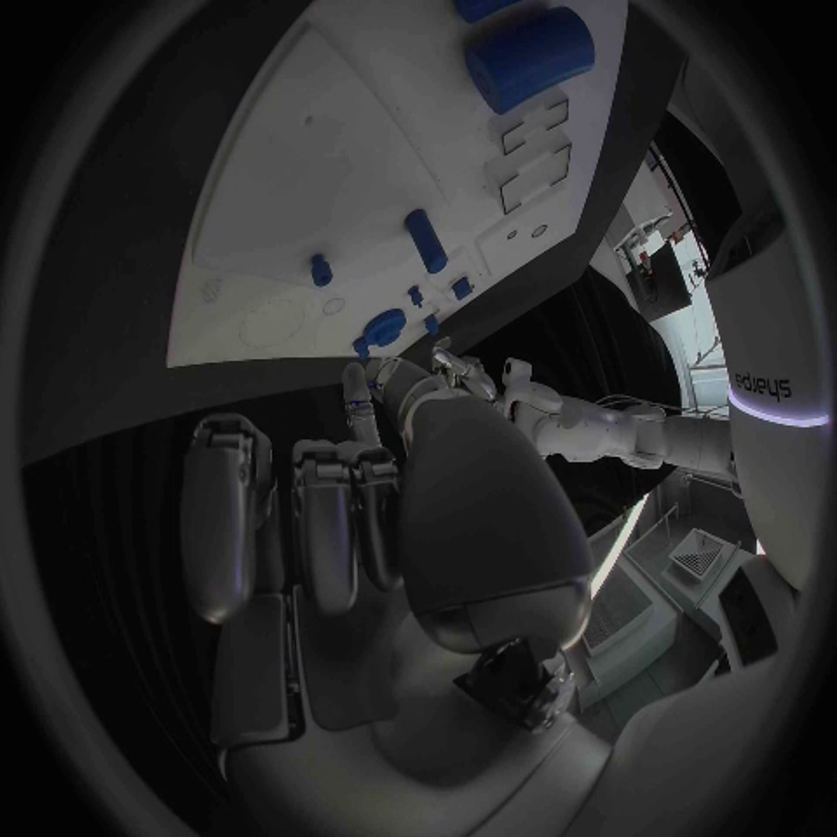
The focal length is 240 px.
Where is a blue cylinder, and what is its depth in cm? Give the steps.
Position in the image: (426, 239)
Opposite edges: (412, 211), (441, 271)
Size in the image = √((441 - 412)² + (271 - 211)²) = 67 px
Real size ≈ 4.2 cm
Depth = focal length × real size / size in the image = 240 × 4.2 / 67 = 15.0 cm
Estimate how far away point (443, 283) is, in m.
0.281
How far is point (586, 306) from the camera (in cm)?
112.8
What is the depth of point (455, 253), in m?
0.233
